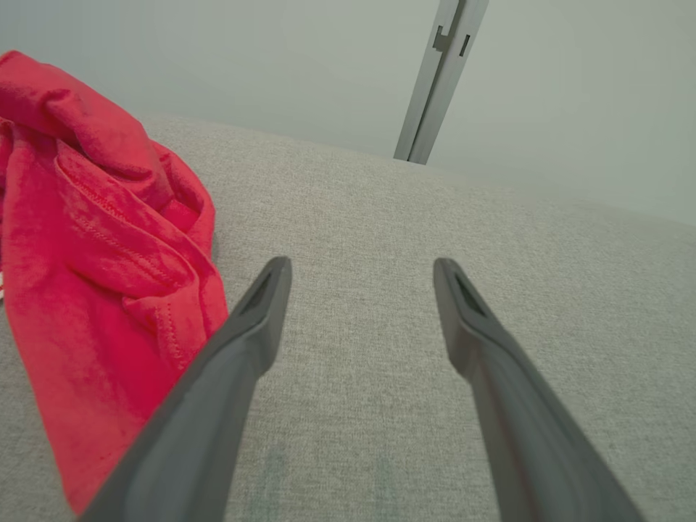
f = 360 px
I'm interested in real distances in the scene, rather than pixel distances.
From the spot at pixel [199, 36] to the spot at pixel [263, 496] it is 69 centimeters.
From the spot at pixel [1, 204] to the spot at pixel [172, 54] it is 55 centimeters.
From the spot at pixel [100, 130] to the spot at pixel [291, 120] it is 54 centimeters.
From the camera's viewpoint, the closer of the spot at pixel [263, 496] and the spot at pixel [100, 130] is the spot at pixel [263, 496].
